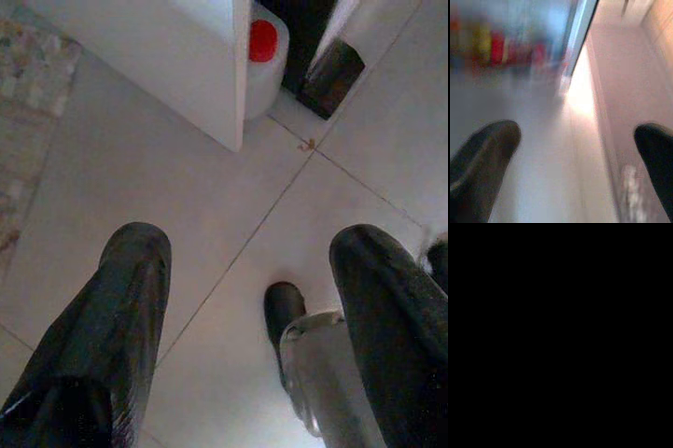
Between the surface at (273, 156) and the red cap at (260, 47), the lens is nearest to the red cap at (260, 47).
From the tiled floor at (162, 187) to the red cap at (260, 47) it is 30.5cm.
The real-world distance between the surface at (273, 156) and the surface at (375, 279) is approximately 56.3cm.
